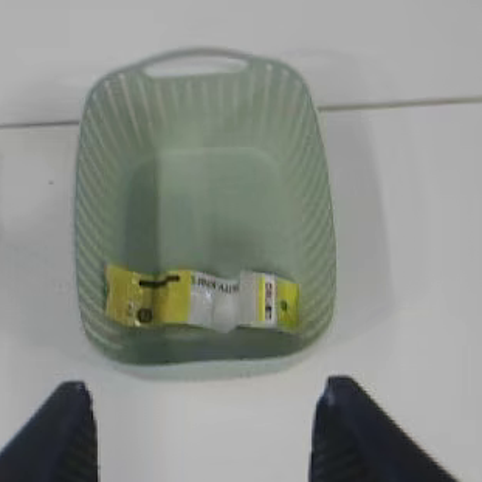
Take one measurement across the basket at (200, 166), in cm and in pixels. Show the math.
Actual span ≈ 15.8 cm
Edges: (74, 212), (329, 198)
Span in the image = sqrt((329 - 74)^2 + (212 - 198)^2) = 255 px
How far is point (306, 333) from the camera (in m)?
0.485
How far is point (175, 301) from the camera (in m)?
0.506
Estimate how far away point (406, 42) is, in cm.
60.1
